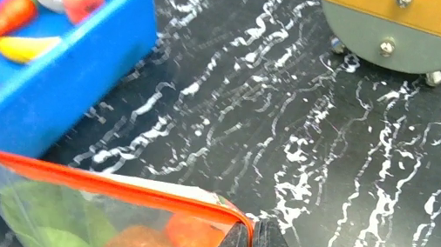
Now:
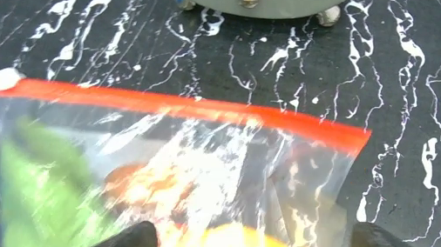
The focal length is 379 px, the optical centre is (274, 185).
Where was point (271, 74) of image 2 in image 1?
[384, 104]
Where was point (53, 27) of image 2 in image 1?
[245, 41]
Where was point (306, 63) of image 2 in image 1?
[410, 104]
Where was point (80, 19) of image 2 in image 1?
[264, 41]
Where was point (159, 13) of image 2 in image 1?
[316, 51]
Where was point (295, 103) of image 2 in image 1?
[396, 125]
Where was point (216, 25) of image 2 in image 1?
[353, 67]
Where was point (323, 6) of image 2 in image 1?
[431, 69]
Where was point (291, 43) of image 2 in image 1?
[402, 90]
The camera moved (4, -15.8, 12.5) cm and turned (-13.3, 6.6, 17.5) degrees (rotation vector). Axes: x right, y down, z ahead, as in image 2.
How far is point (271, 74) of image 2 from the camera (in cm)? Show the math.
Match in image 1: (384, 104)
Lens distortion: small
Corrected for the turn = (384, 104) rotated by (13.3, -6.6, -17.5) degrees = (301, -16)
Parallax in y = -16 - 74 = -90 px
Pixels from centre = -16 - 185 = -201 px
Depth = (focal length * move down - pixels from centre * move ahead) / parallax = (379 * (-15.8) - (-201) * 12.5) / (-90) = (-5988.2 - (-2512.5)) / (-90) = -3475.7 / (-90) = 38.6 cm
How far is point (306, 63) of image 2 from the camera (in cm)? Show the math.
Match in image 1: (410, 104)
Lens distortion: small
Corrected for the turn = (410, 104) rotated by (13.3, -6.6, -17.5) degrees = (327, -23)
Parallax in y = -23 - 63 = -86 px
Pixels from centre = -23 - 185 = -208 px
Depth = (focal length * move down - pixels from centre * move ahead) / parallax = (379 * (-15.8) - (-208) * 12.5) / (-86) = (-5988.2 - (-2600)) / (-86) = -3388.2 / (-86) = 39.4 cm
